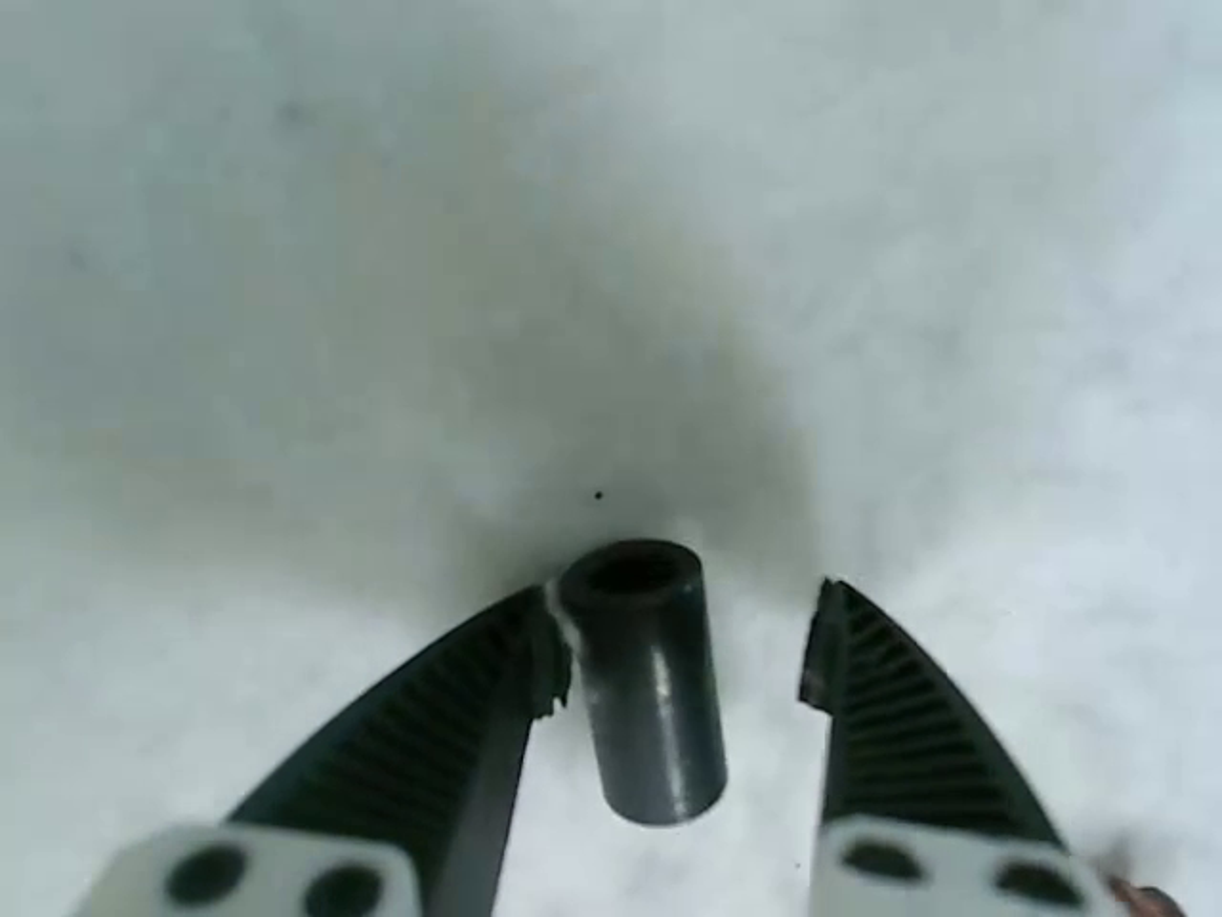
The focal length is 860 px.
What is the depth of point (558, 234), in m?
0.118
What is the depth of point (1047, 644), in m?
0.168
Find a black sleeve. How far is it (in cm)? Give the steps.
Pixel: (646, 684)
Endpoints: (624, 540), (663, 824)
Span in the image = sqrt((663 - 624)^2 + (824 - 540)^2) = 287 px
Physical span: about 4.6 cm
Depth = focal length * physical span / span in the image = 860 * 4.6 / 287 = 13.8 cm
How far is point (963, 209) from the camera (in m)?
0.131
